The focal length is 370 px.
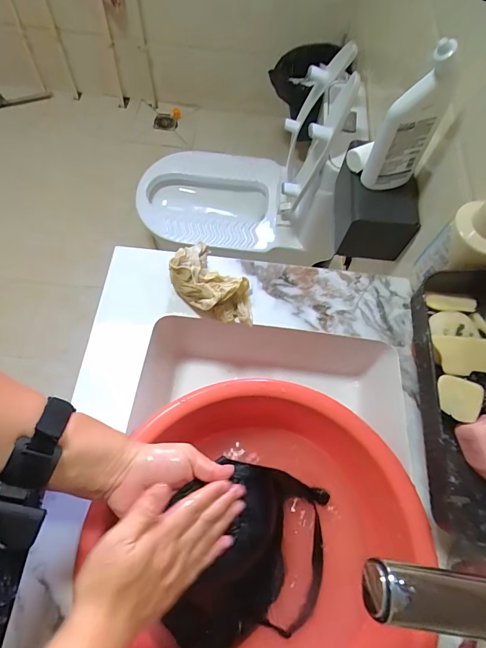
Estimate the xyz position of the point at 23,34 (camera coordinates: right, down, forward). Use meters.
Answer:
(-1.077, -1.421, 1.794)

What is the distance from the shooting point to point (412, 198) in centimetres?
64.6

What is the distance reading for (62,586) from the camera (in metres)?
0.36

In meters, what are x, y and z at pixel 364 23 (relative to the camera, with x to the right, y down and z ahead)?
(0.351, -0.866, 1.056)

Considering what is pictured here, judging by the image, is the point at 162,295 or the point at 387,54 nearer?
the point at 162,295

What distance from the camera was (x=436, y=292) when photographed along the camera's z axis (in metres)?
0.42

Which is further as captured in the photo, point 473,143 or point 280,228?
point 280,228

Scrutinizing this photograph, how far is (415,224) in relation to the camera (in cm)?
64.7

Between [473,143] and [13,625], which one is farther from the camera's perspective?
[473,143]

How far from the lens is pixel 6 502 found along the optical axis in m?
0.30

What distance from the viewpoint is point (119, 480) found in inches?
13.19

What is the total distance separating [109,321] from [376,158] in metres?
0.53

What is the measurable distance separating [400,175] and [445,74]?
6.72 inches

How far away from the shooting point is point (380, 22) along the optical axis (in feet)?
3.49

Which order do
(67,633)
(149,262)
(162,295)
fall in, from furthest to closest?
(162,295) > (149,262) > (67,633)

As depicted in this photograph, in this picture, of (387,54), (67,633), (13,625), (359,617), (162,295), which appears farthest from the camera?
(387,54)

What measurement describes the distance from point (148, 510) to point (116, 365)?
43.3cm

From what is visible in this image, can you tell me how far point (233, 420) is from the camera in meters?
0.46

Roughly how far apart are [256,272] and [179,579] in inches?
13.91

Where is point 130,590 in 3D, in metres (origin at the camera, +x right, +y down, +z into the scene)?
(-0.086, 0.203, 0.279)

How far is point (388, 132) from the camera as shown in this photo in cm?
55.0

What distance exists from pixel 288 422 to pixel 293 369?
0.358 feet

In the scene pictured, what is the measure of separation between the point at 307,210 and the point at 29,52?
6.008 ft
